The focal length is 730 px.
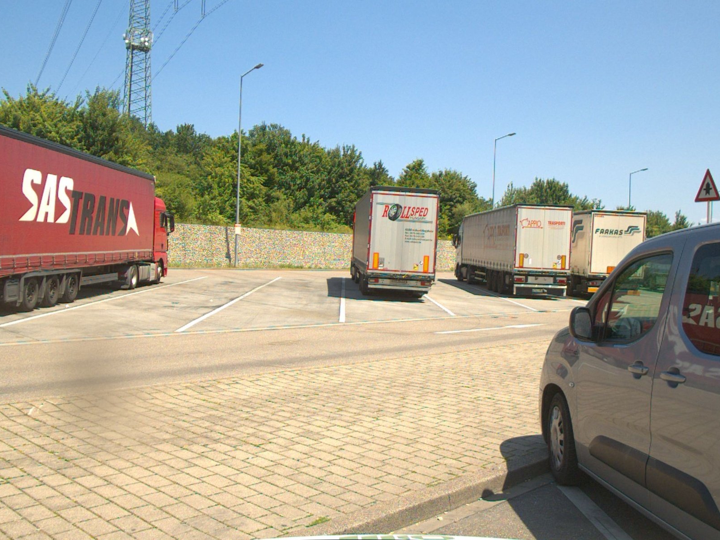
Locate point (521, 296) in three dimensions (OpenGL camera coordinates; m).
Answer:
(7.31, -1.16, -32.90)

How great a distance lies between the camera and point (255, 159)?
55.7 meters

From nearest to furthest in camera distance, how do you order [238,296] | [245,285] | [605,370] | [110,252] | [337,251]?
[605,370] → [110,252] → [238,296] → [245,285] → [337,251]

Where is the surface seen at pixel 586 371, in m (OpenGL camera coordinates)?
(1.51, -0.64, -4.84)

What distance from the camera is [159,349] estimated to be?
12204 mm

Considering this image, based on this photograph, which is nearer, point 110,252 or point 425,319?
point 425,319

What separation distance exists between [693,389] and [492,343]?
411 inches

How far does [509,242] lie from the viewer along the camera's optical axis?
3311 centimetres

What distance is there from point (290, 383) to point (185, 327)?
338 inches

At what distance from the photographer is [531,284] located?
106 ft

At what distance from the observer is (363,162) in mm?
64003

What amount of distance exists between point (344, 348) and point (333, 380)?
4.01 m

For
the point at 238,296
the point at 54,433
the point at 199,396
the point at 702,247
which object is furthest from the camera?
the point at 238,296

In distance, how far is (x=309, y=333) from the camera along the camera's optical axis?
15.6m

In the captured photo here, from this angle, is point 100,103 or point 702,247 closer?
point 702,247

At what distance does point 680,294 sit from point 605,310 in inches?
38.9

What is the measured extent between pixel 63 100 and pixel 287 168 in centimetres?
1793

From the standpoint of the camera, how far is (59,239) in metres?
19.0

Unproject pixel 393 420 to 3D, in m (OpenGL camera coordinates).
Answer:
(0.31, -1.31, -6.66)

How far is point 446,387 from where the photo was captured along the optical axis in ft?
27.2

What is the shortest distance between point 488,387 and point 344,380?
1.70m

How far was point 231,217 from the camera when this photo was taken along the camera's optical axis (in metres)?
52.0

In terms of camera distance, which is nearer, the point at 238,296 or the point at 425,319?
the point at 425,319
